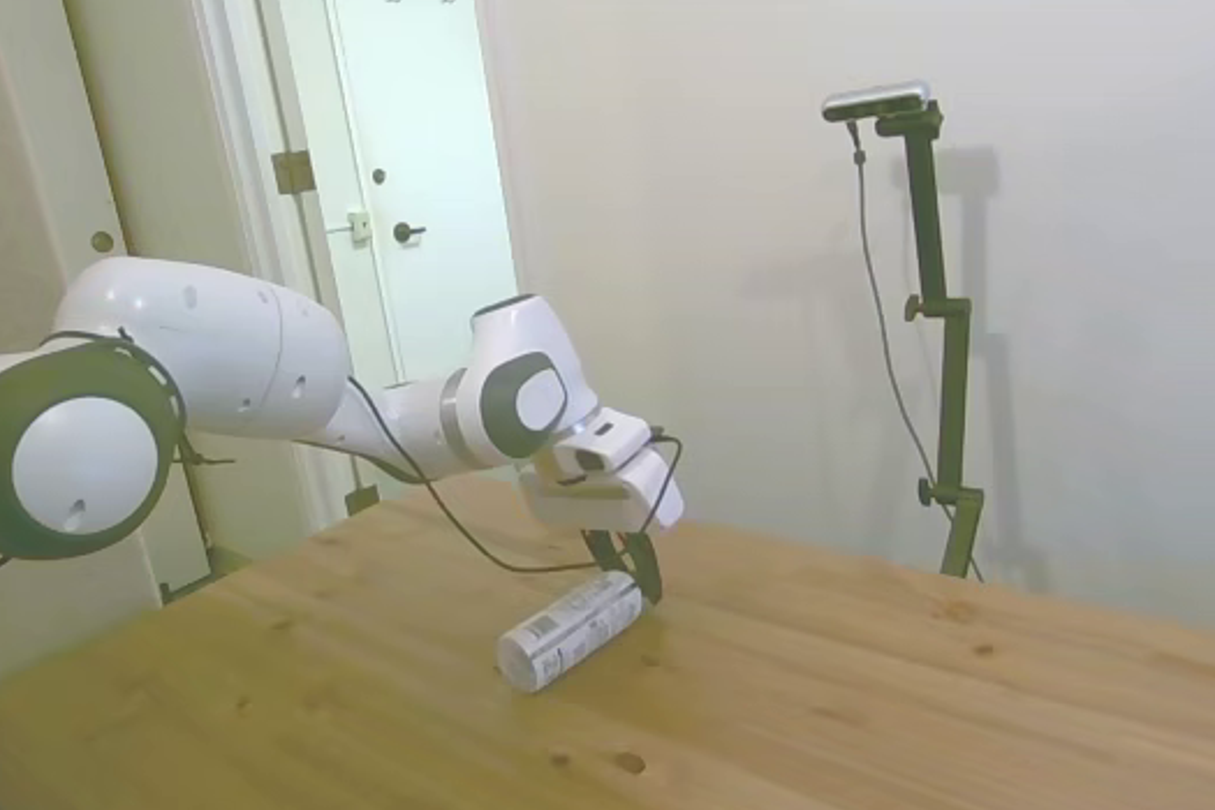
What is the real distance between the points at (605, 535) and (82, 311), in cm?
56.9
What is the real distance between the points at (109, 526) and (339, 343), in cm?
21.1
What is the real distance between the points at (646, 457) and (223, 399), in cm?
41.0
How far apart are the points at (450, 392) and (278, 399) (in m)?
0.215
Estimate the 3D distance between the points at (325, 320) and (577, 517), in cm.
40.0
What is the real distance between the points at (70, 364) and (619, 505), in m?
0.531
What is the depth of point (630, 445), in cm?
84.9
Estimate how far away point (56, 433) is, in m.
0.437
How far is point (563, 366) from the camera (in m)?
0.860
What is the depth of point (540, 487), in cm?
96.5
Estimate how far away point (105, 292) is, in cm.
53.0
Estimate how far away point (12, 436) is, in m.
0.428
